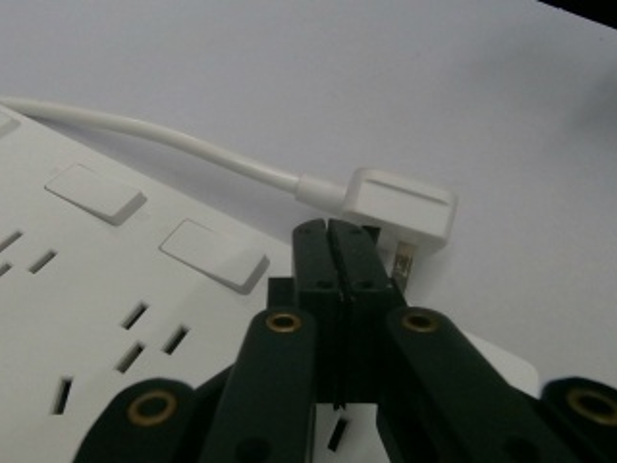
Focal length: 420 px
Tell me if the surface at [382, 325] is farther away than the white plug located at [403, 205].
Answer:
no
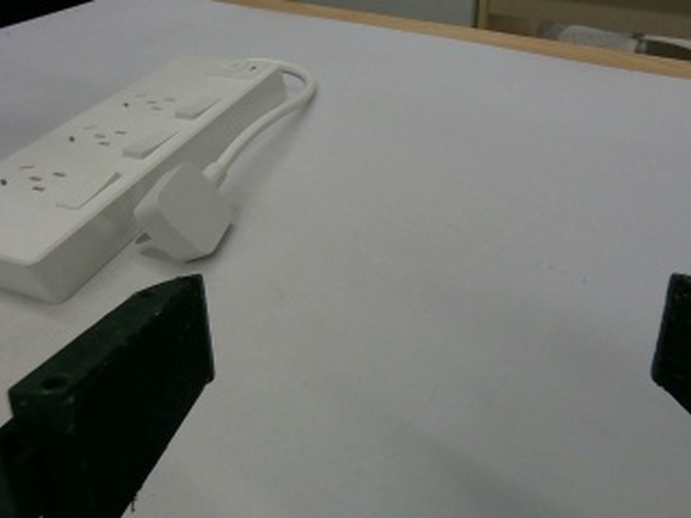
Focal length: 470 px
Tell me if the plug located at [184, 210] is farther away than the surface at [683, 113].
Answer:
no
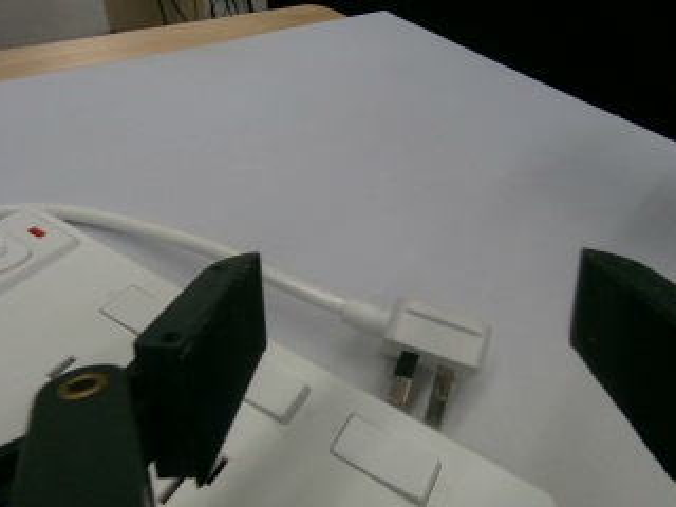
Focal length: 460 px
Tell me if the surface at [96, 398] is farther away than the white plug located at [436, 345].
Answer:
no
